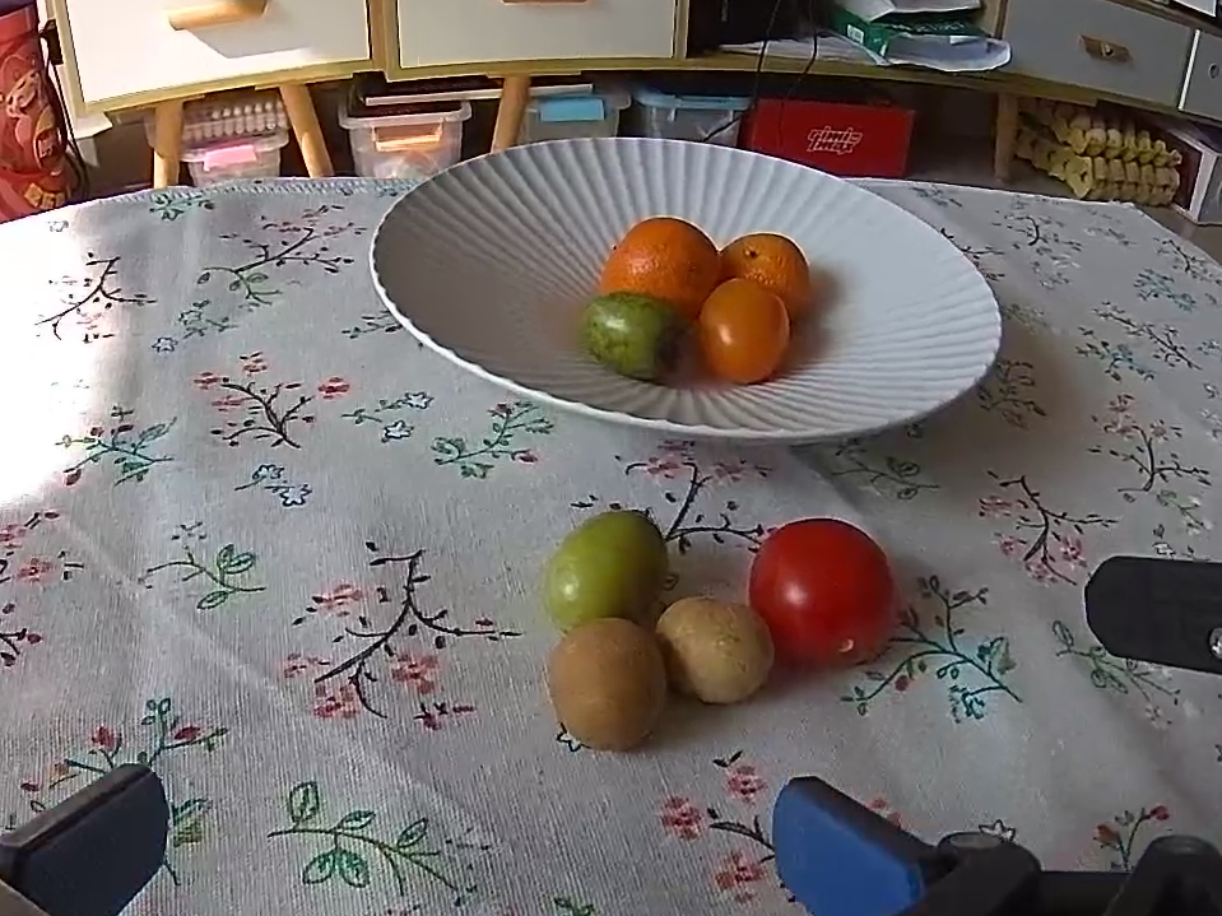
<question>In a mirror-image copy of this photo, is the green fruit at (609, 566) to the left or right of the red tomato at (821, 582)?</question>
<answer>right</answer>
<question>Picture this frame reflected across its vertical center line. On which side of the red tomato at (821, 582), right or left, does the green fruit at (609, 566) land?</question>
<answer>right</answer>
